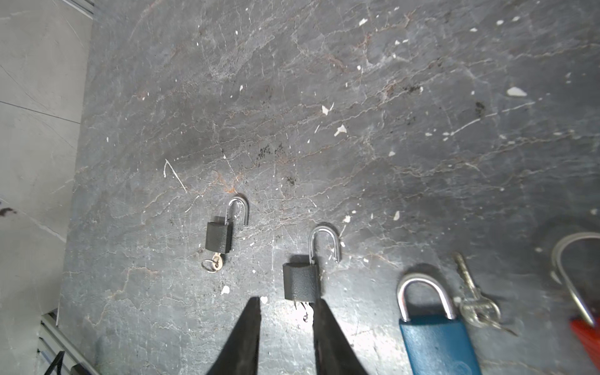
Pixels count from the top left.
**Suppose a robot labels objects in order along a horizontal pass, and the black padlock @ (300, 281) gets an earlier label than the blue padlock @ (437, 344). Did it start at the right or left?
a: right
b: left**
b

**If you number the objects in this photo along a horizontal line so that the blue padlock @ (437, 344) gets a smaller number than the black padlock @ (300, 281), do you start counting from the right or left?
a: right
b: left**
a

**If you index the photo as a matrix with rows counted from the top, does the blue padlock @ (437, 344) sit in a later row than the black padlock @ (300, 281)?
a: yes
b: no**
a

